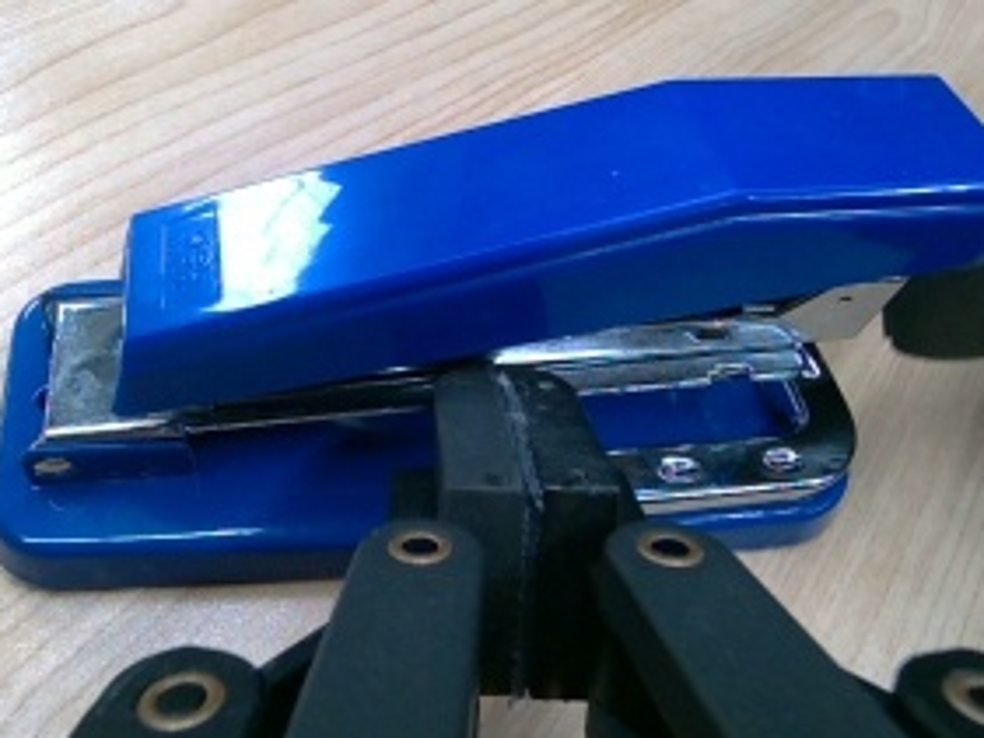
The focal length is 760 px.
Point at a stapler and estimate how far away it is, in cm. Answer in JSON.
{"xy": [502, 316], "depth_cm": 8.6}
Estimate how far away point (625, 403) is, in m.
0.121
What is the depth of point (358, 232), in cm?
9.0
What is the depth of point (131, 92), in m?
0.168
